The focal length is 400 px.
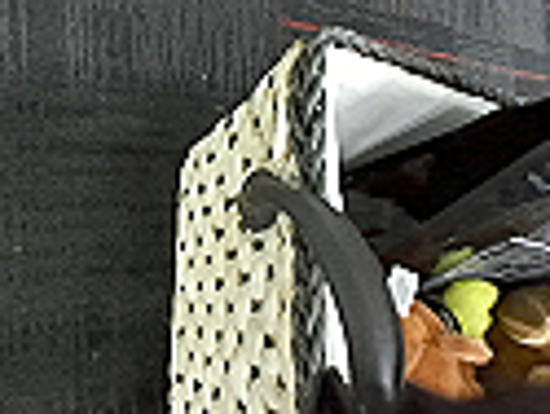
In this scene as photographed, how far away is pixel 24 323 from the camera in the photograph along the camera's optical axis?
1.170 feet

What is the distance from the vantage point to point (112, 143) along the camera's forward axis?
40.5 centimetres

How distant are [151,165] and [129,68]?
104 millimetres

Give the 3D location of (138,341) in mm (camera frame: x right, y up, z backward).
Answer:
(-141, -139, -405)

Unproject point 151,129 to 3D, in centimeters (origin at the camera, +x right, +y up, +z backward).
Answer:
(-13.2, 8.2, -42.5)

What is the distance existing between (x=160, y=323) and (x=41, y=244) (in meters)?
0.140

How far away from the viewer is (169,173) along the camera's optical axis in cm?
43.1

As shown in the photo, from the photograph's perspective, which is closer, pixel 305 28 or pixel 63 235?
pixel 63 235

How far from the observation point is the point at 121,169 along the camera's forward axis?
407 millimetres

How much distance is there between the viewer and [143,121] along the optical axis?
42.2 centimetres

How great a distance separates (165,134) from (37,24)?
0.500ft

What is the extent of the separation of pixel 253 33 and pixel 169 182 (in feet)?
0.720

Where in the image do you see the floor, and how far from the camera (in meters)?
[33,222], 0.366 meters

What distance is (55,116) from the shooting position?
0.381 meters

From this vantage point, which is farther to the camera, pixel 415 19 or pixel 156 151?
pixel 415 19

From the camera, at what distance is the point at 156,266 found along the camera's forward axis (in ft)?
1.370

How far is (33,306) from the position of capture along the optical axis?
0.361 m
